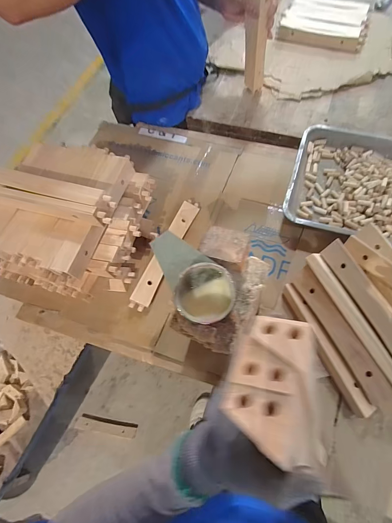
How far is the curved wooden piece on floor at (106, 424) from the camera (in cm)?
118.8
